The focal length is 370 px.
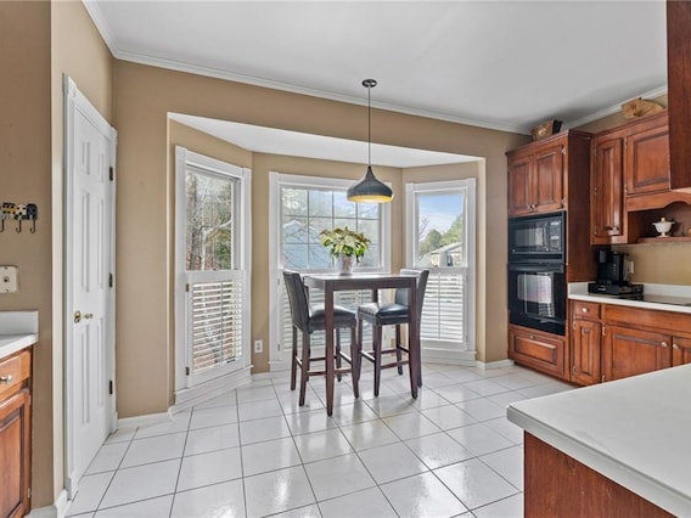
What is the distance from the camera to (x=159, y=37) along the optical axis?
2.47 metres

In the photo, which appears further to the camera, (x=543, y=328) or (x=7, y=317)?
(x=543, y=328)

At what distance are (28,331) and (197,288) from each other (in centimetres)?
144

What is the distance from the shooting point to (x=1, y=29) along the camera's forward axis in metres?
1.76

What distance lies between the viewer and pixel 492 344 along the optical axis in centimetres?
395

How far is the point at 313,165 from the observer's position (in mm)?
3983

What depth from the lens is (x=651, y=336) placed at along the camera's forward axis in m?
2.70

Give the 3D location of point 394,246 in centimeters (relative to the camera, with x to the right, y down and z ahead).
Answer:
(58, -15, 434)

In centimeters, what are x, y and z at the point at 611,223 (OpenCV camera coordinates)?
(237, -32, 320)

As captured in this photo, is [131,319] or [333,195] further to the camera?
[333,195]

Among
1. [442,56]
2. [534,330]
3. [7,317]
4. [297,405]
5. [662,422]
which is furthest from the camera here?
[534,330]

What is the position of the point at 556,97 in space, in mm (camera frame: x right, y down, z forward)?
(1883, -1435, 3230)

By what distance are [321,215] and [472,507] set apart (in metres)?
2.96

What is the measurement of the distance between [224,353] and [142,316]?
91 centimetres

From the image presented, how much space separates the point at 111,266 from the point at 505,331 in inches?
146

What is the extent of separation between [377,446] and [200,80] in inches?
114

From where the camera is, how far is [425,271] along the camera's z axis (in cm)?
328

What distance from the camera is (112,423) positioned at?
8.58 ft

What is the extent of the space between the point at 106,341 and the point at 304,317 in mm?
1344

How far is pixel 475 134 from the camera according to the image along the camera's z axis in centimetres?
385

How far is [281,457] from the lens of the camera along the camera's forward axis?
7.57ft

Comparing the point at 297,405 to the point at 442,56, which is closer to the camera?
the point at 442,56

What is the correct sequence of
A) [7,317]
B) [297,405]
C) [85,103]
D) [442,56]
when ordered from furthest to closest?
1. [297,405]
2. [442,56]
3. [85,103]
4. [7,317]
